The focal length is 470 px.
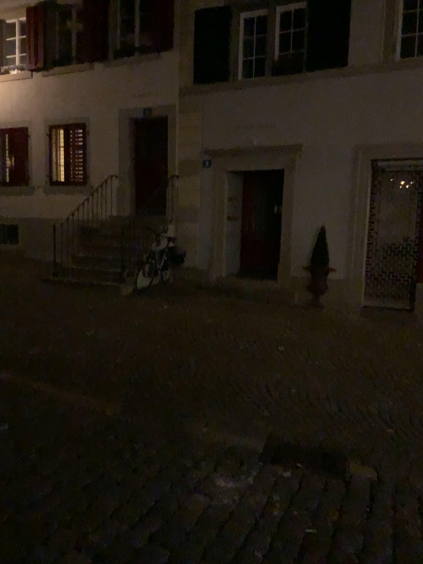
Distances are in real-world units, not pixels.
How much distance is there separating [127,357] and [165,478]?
7.76 ft

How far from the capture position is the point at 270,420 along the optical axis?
3701mm

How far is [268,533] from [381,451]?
144 centimetres

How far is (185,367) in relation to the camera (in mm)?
4781

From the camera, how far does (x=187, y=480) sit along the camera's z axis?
269 cm

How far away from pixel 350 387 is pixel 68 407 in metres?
2.66

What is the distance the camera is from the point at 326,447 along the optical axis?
334cm

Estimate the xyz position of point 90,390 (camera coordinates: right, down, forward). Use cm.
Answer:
(-102, 96, 396)

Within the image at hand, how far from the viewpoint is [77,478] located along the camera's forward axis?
2566mm

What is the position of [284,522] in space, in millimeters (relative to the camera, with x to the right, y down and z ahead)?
(375, 1255, 2389)

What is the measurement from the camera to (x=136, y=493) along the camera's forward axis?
2.49 meters

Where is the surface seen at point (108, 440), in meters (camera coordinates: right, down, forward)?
(-0.67, 1.08, 3.07)

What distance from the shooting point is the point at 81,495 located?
2.41 metres

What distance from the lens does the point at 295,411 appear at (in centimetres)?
393

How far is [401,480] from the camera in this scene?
298 cm
